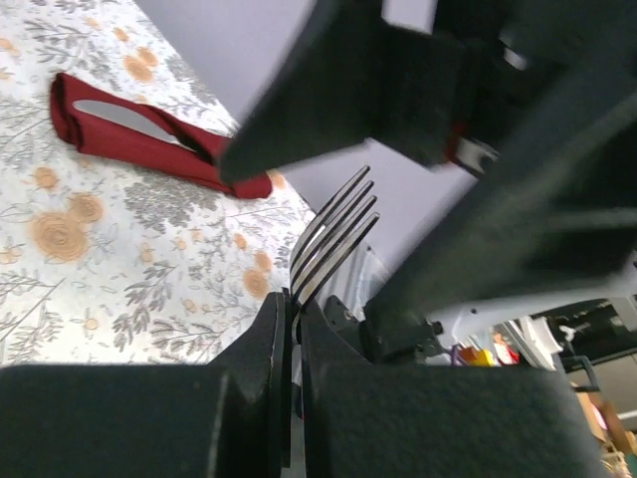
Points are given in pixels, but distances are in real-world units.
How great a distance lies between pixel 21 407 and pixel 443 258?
0.087 meters

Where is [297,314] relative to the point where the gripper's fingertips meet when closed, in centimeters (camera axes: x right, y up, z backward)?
(0.2, -0.1, 2.7)

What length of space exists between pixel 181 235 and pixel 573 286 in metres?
0.388

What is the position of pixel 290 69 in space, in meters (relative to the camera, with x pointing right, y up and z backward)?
(-0.011, 0.062, -0.156)

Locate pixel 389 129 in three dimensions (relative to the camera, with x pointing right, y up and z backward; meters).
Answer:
(0.031, 0.048, -0.188)

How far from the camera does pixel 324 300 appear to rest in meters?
0.600

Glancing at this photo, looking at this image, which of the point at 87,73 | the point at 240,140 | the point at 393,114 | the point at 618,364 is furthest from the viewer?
the point at 618,364

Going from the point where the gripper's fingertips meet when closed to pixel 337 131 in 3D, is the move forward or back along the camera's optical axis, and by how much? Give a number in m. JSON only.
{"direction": "forward", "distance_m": 0.034}

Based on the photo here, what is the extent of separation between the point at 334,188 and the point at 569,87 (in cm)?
66.9

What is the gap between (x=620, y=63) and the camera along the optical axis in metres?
0.093

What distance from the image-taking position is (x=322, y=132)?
178 millimetres

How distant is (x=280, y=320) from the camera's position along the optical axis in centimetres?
11.3

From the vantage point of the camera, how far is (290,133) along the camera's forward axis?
169mm

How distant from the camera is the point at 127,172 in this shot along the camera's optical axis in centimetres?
42.7

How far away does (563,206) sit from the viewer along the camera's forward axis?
0.115m

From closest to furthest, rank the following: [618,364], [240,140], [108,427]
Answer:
[108,427]
[240,140]
[618,364]

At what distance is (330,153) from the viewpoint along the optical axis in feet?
0.614

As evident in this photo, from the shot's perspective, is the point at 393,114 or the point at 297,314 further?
the point at 393,114

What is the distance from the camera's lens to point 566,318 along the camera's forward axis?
132.0cm

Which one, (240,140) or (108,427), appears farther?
(240,140)

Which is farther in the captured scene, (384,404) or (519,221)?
(519,221)

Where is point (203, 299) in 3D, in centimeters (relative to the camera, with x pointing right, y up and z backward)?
(-11.6, -6.0, -42.5)

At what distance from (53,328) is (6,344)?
0.032 meters

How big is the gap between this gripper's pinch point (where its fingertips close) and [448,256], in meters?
0.064

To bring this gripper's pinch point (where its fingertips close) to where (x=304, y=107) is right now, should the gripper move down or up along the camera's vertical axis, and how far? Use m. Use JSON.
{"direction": "up", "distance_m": 0.072}

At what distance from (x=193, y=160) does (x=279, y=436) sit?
1.477 feet

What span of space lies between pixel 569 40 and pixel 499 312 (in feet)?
1.104
